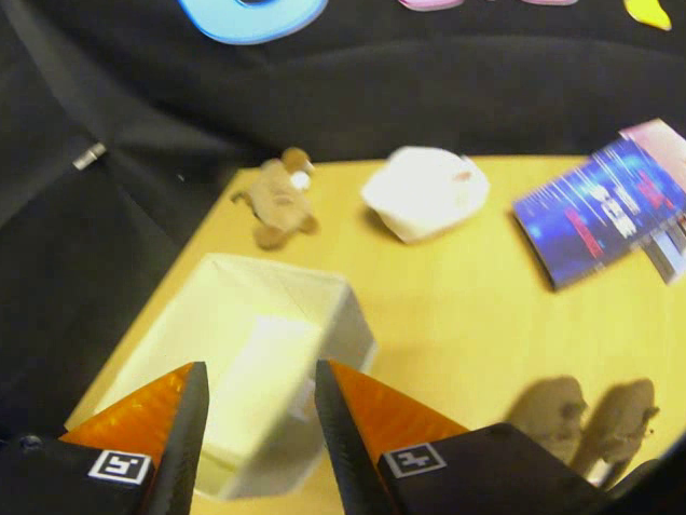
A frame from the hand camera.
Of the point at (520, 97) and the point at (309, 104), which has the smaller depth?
point at (520, 97)
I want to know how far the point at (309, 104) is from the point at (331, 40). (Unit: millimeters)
171
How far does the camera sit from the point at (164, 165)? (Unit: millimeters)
910
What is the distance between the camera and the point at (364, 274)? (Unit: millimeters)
541
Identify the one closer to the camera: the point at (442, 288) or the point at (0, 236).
point at (442, 288)
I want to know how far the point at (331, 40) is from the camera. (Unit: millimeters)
535
